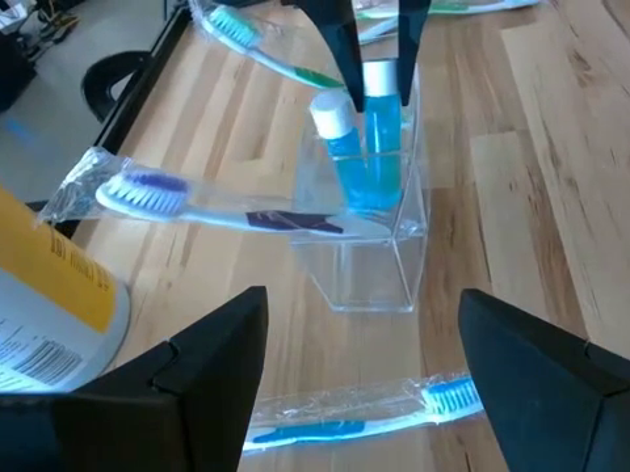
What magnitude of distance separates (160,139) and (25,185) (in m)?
2.314

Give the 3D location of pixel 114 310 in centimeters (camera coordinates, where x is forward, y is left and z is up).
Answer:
(32.1, 14.9, -5.5)

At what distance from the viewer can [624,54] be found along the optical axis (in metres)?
0.345

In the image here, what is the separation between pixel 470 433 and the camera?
8.67 inches

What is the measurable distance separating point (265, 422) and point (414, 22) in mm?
242

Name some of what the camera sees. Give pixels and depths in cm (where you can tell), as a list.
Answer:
- clear plastic holder [370, 268]
- purple-bristled wrapped toothbrush [204, 214]: 19.3 cm

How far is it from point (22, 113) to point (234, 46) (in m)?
3.403

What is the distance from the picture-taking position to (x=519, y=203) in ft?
0.970

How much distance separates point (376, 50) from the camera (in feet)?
1.530

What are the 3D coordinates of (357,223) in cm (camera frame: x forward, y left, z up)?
(24.5, -2.5, 0.7)

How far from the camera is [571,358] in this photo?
0.067m

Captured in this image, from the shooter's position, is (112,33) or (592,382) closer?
(592,382)

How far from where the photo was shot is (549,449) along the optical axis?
0.068 metres

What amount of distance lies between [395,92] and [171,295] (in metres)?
0.235

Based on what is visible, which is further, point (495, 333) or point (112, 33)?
point (112, 33)

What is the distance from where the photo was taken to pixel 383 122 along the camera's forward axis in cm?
24.6

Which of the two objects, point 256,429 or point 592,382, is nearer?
point 592,382

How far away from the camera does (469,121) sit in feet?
1.174
